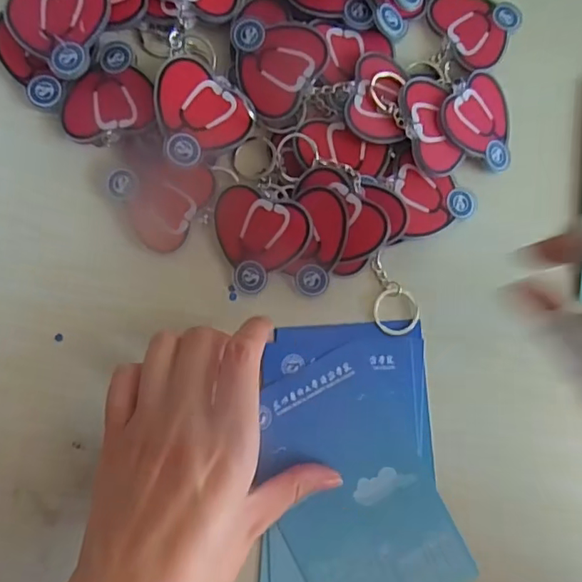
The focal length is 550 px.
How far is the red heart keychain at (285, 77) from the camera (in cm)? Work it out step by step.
Edges: (279, 24), (279, 122)
True size ≈ 5.2 cm
Size in pixels = 122 − 24 = 98 px
Depth = focal length × true size / size in pixels = 550 × 5.2 / 98 = 29.2 cm
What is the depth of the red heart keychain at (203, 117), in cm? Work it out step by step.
Edges: (188, 56), (188, 165)
True size ≈ 5.6 cm
Size in pixels = 165 − 56 = 109 px
Depth = focal length × true size / size in pixels = 550 × 5.6 / 109 = 28.3 cm
